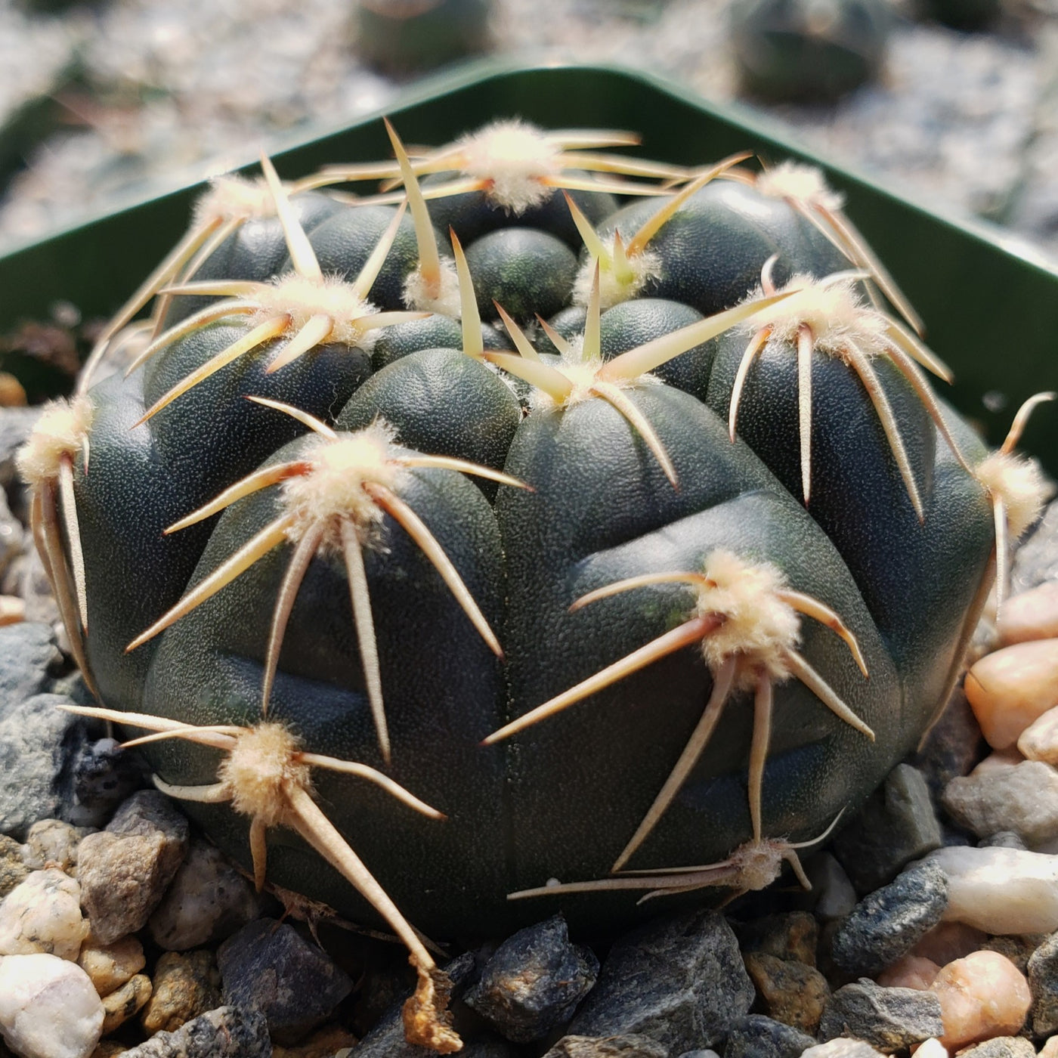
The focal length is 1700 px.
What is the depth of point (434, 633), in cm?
9.3
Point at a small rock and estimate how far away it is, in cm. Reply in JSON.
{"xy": [130, 864], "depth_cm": 10.5}
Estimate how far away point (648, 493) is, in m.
0.093
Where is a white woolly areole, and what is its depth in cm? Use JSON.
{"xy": [822, 317], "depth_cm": 10.0}
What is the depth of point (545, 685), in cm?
9.3
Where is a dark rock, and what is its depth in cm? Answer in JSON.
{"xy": [280, 978], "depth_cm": 10.3}
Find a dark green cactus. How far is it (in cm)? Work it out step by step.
Location: (518, 537)
Edges: (44, 552), (1036, 508)
Span in the image = sqrt((1036 - 44)^2 + (552 - 508)^2) = 993 px
Physical span: about 5.7 cm
Distance from the camera = focal length * physical span / span in the image = 1700 * 5.7 / 993 = 9.8 cm
